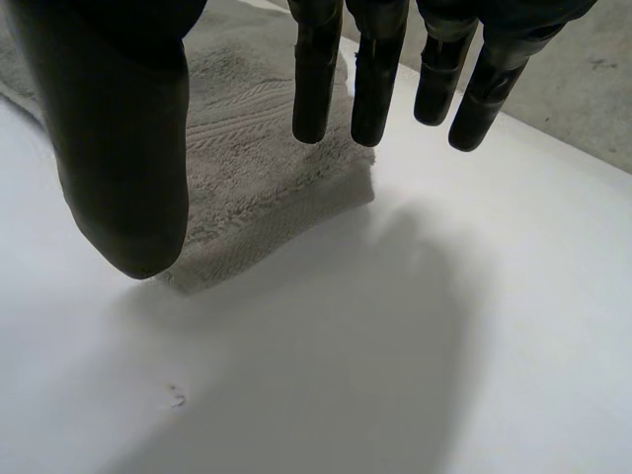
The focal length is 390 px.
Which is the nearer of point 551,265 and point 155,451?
point 155,451

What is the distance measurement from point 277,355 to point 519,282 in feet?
0.647

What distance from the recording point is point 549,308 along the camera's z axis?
28.7cm

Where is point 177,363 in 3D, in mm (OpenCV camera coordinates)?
(-72, 69, 206)

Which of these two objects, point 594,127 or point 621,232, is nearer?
point 621,232

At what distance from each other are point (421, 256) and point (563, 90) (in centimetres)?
44.4

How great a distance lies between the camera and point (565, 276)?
1.025 ft

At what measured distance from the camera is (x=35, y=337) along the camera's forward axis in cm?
19.9

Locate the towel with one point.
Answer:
[257,168]

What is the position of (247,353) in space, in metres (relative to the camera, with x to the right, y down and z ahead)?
(-0.037, 0.067, 0.218)

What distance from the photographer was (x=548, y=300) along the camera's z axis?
0.956ft

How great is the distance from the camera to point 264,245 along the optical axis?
0.873 feet

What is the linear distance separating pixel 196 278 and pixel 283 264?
5.9cm

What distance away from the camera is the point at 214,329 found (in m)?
0.223

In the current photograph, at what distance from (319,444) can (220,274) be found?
0.374 ft

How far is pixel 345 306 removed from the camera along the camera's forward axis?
0.827ft

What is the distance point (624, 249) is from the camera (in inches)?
13.92

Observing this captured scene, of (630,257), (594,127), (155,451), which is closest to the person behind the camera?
(155,451)
